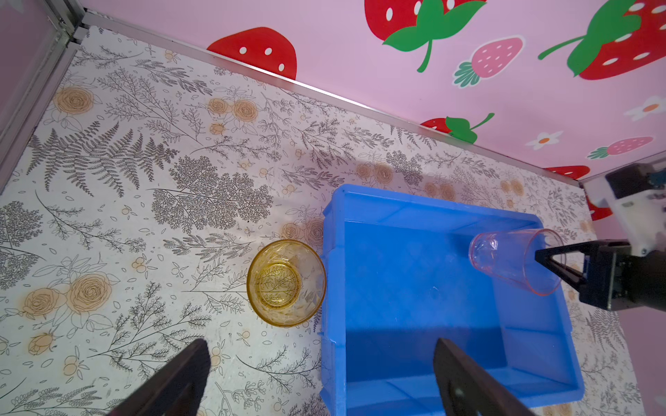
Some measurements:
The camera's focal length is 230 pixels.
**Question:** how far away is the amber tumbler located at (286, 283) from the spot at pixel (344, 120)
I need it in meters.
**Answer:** 0.295 m

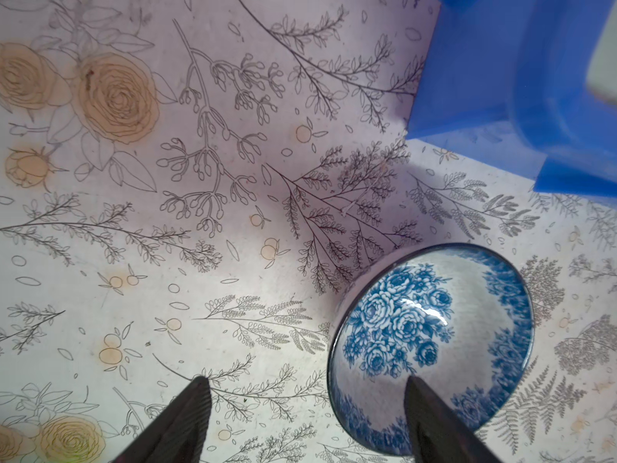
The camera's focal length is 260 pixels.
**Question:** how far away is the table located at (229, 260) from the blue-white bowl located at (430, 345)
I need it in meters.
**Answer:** 0.146 m

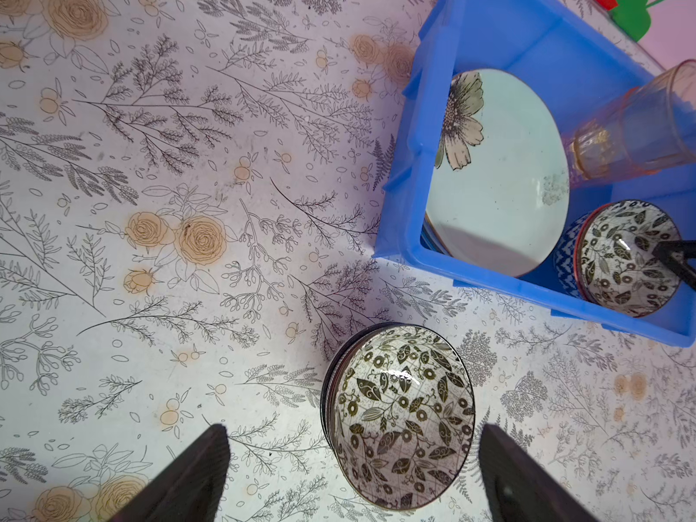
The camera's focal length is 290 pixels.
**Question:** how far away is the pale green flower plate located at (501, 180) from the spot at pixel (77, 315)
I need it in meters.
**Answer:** 0.401 m

